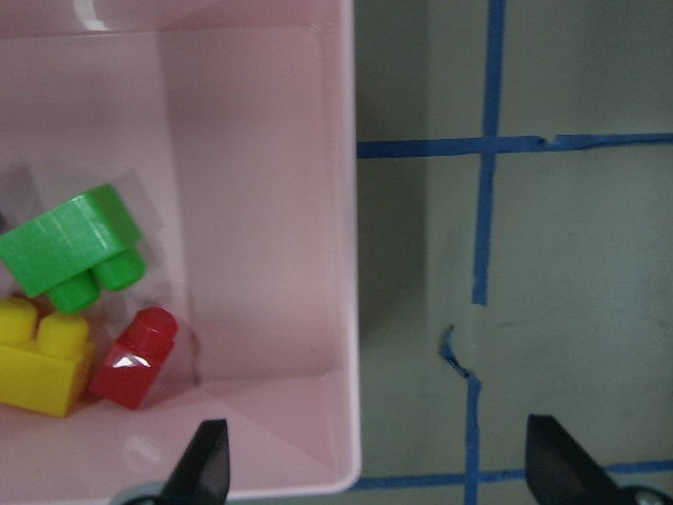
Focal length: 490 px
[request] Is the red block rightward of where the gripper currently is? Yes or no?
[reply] No.
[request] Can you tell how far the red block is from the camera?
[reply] 293mm.
